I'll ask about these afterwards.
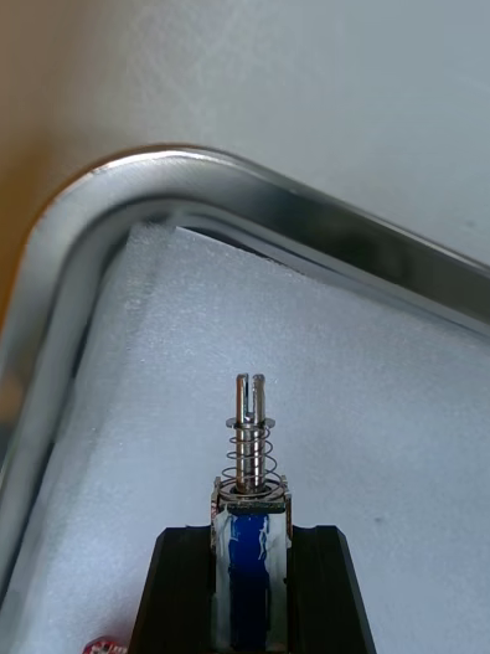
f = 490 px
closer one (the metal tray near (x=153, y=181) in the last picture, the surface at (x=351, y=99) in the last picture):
The metal tray near (x=153, y=181) in the last picture
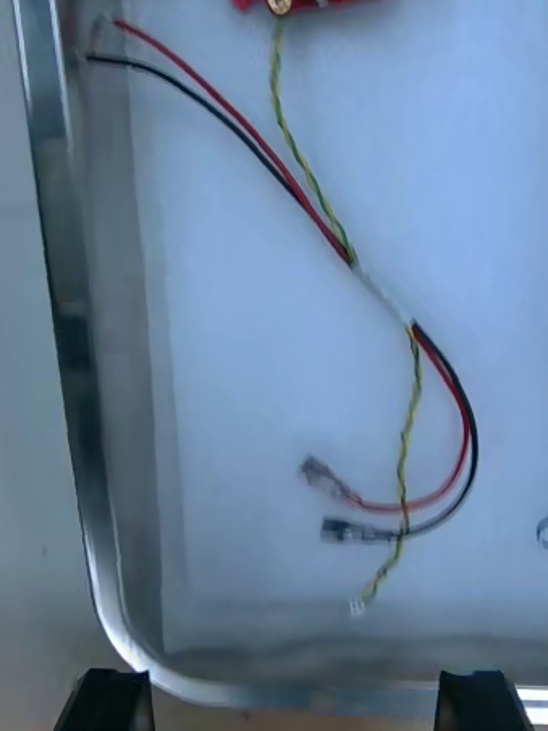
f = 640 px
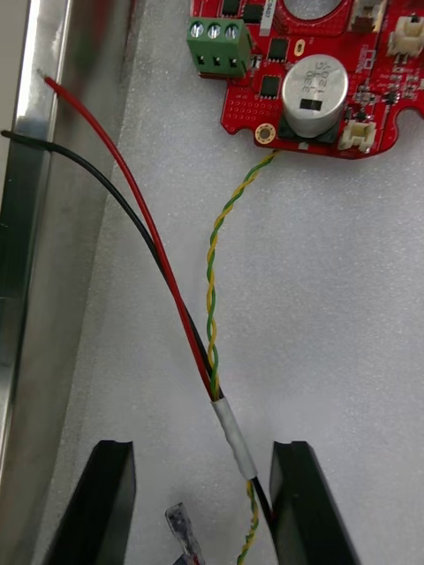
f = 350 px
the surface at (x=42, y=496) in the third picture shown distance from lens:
0.131m
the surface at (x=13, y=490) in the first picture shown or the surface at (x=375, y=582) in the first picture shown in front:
The surface at (x=13, y=490) in the first picture shown
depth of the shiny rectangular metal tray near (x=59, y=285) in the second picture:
0.177m
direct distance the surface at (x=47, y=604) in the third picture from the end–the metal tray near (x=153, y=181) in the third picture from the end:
0.159m
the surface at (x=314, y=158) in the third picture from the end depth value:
0.131m
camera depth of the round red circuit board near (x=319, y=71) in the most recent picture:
0.084m
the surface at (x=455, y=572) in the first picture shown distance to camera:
0.172m
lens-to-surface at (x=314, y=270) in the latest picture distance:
0.115m
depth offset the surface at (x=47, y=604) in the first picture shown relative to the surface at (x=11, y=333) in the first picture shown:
0.062m
